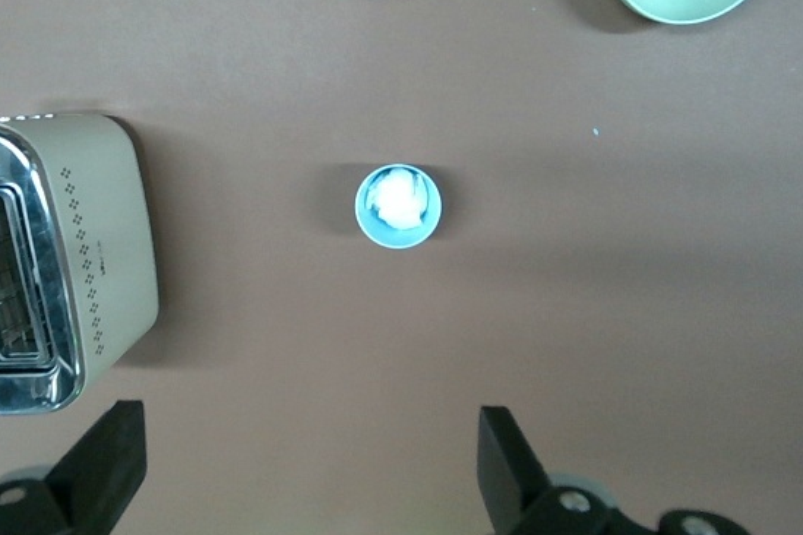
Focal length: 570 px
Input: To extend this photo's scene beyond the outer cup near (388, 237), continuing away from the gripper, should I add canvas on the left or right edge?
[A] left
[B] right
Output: [B] right
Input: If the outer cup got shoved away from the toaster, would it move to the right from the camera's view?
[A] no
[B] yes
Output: [B] yes
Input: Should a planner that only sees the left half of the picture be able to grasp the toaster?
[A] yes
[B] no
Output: [A] yes
